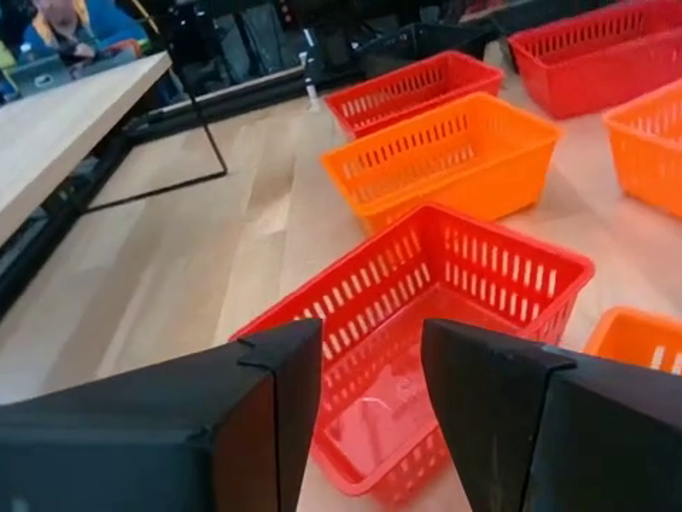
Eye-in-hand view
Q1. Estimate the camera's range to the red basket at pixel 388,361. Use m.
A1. 0.284 metres

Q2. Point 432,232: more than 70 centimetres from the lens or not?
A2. no

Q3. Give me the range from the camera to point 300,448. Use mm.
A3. 80 millimetres

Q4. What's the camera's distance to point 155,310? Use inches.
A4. 15.1 inches

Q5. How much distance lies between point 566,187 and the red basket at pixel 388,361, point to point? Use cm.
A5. 20.7 centimetres

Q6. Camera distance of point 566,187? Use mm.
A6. 365 millimetres

